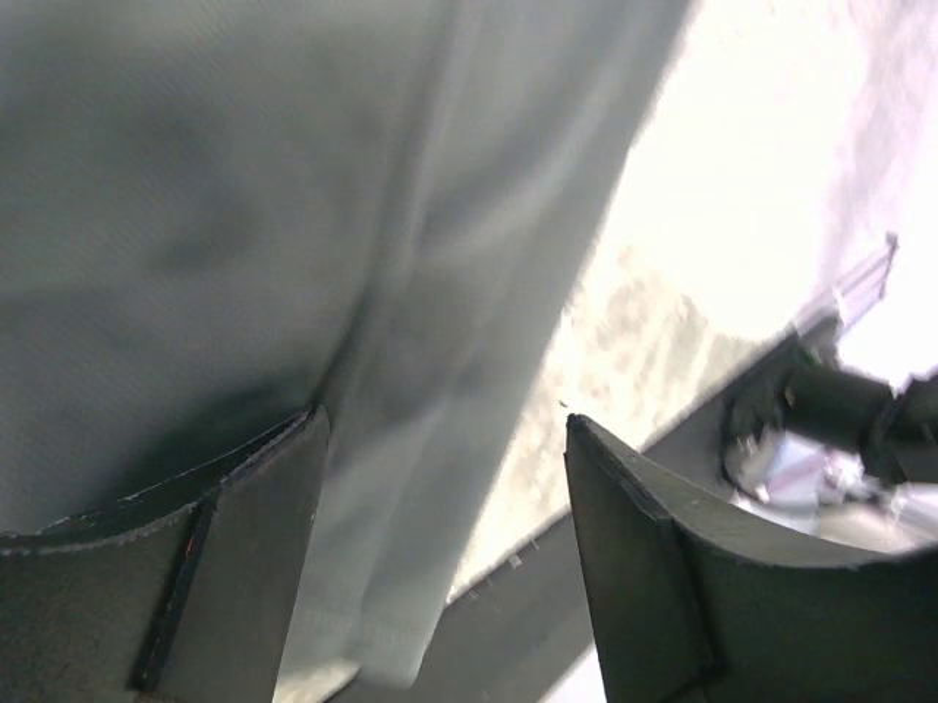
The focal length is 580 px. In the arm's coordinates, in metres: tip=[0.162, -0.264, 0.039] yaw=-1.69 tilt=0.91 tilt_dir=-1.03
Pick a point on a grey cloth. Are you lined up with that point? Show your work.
Grey cloth: at (274, 205)
Going straight down, the gripper lands at: (380, 391)
Gap right in the picture ≈ -0.027 m
Gap up in the picture ≈ 0.054 m
Picture right, in the arm's axes = (cos(yaw), sin(yaw)) = (cos(-1.69), sin(-1.69)) = (-0.119, -0.993)
Picture up, in the arm's axes = (-sin(yaw), cos(yaw)) = (0.993, -0.119)
Move = gap right × picture right + gap up × picture up = -0.027 × (-0.119, -0.993) + 0.054 × (0.993, -0.119) = (0.057, 0.020) m
New position = tip + move = (0.162, -0.264) + (0.057, 0.020) = (0.219, -0.244) m
Length of the move = √(0.057² + 0.020²) = 0.060 m
Lined up (within 0.02 m)? 0.060 ≥ 0.02, so no
